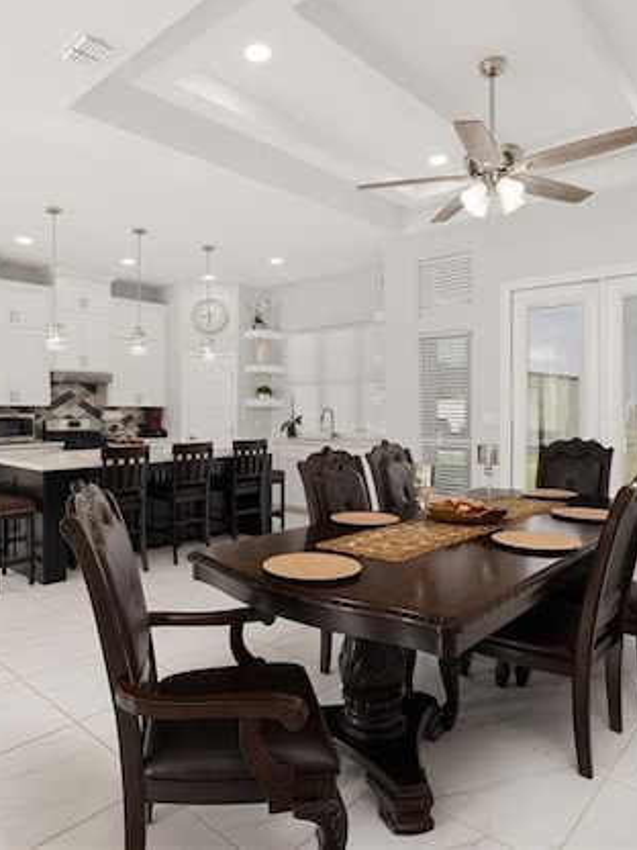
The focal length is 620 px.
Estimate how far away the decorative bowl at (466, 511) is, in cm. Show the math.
Endpoints: (426, 507), (507, 515)
Actual size ≈ 35.0 cm
Size in pixels = √((507 - 426)² + (515 - 507)²) = 81 px
Depth = focal length · actual size / size in pixels = 620 · 35.0 / 81 = 267.9 cm
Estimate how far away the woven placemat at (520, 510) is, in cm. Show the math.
Endpoints: (499, 508), (553, 502)
Actual size ≈ 26.9 cm
Size in pixels = √((553 - 499)² + (508 - 502)²) = 54 px
Depth = focal length · actual size / size in pixels = 620 · 26.9 / 54 = 308.9 cm
